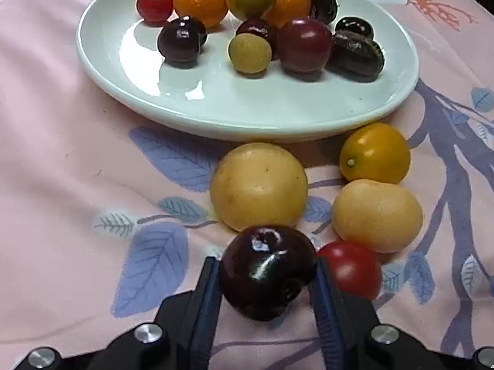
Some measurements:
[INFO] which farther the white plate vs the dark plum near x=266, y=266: The white plate.
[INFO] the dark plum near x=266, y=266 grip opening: 3.2 cm.
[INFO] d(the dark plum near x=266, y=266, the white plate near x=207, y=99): 14.0 cm.
